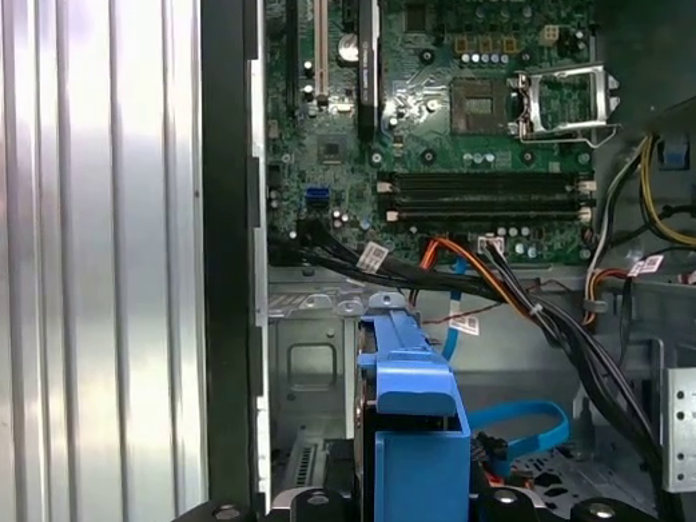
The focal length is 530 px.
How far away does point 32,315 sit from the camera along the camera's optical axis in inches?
16.15

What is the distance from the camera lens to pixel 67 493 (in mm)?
411

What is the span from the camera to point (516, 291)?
1.106 ft

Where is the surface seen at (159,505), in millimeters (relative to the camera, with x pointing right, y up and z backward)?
(-145, -188, -412)

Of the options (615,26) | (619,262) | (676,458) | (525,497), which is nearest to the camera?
(525,497)

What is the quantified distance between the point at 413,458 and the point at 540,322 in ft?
0.82

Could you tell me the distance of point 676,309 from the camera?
292mm

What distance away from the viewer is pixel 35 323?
16.15 inches

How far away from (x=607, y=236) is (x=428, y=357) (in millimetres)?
314

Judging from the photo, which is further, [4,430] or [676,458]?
[4,430]

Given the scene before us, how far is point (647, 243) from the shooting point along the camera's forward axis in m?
0.40

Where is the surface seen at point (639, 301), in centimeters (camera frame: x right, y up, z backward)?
(18.6, -2.6, -33.0)

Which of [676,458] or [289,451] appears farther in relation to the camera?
[289,451]

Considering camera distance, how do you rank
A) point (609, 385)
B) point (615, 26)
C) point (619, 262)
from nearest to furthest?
1. point (609, 385)
2. point (615, 26)
3. point (619, 262)

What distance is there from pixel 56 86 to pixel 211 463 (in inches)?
12.87

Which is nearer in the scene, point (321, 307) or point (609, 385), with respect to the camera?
point (321, 307)

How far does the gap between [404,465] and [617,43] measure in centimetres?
36.7

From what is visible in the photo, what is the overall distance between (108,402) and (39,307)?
3.53 inches

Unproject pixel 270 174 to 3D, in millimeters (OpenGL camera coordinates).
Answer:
(-55, 62, -383)

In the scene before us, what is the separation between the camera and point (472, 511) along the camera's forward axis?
11.5 centimetres

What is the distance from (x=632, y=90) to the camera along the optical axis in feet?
1.14

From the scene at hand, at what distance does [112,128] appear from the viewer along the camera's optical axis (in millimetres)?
411

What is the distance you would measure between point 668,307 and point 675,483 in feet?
0.33
